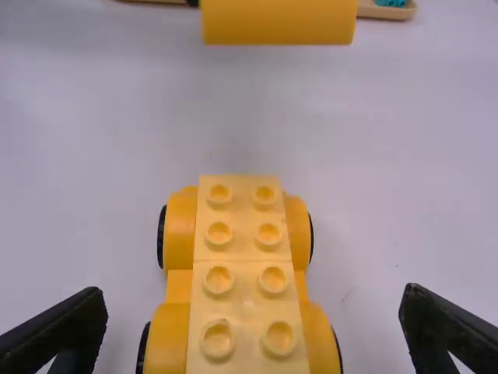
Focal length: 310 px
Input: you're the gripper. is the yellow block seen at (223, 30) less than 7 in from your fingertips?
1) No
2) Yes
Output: 2
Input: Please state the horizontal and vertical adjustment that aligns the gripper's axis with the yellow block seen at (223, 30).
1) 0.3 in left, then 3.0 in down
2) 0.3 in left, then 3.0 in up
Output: 2
